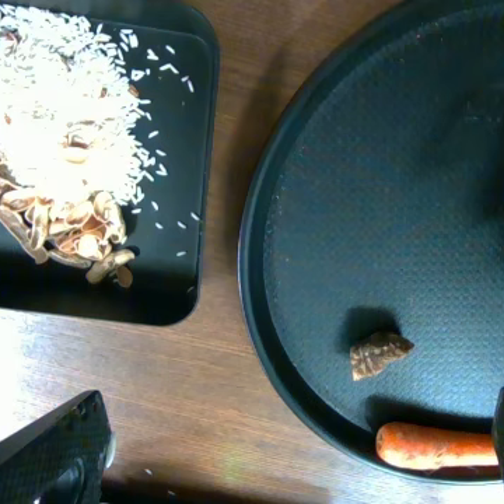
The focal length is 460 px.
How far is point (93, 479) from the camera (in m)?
0.089
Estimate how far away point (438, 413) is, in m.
0.361
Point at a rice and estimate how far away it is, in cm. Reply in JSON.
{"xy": [38, 81], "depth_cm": 26.8}
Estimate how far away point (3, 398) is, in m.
0.344
